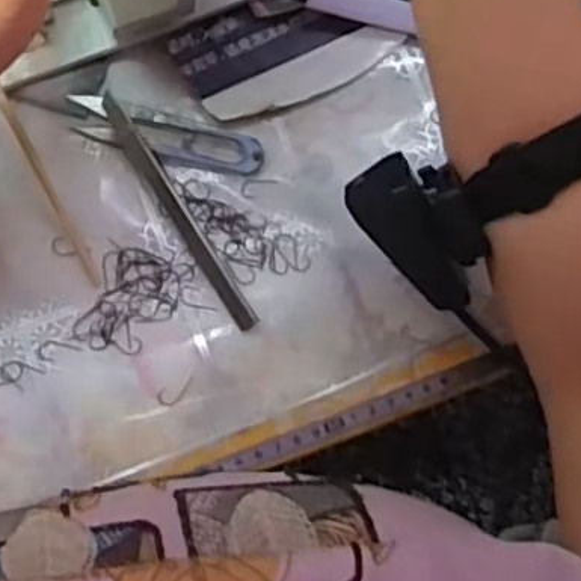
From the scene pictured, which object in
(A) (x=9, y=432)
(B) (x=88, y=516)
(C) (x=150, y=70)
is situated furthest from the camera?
(C) (x=150, y=70)

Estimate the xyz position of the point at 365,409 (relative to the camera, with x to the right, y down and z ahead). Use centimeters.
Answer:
(3.5, 5.7, 42.9)

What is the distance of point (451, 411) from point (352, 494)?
0.180 metres

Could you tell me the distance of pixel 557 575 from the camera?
11.69 inches

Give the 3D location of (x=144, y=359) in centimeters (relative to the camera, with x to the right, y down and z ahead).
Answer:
(-7.1, 3.4, 41.2)

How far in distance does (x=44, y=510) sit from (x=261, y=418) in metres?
0.114

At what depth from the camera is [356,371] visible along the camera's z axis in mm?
431

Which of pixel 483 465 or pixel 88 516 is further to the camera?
pixel 483 465

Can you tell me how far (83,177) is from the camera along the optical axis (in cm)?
41.5

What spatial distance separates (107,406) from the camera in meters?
0.405

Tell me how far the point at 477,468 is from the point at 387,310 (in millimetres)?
161

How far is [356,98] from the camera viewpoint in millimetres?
449

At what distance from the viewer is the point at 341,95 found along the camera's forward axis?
0.449 metres

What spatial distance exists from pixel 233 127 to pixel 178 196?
47 mm

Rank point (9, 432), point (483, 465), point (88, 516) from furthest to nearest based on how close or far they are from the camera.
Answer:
point (483, 465)
point (9, 432)
point (88, 516)

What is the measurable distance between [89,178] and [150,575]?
0.664 ft

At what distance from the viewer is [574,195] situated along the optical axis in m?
0.341

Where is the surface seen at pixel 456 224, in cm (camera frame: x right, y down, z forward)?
(6.8, -2.8, 36.6)

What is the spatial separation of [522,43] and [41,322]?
24.9cm

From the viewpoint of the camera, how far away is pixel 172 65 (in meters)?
0.436

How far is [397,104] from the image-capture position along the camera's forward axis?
45.1 centimetres

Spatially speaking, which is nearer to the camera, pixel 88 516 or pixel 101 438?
pixel 88 516

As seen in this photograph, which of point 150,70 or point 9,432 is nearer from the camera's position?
point 9,432
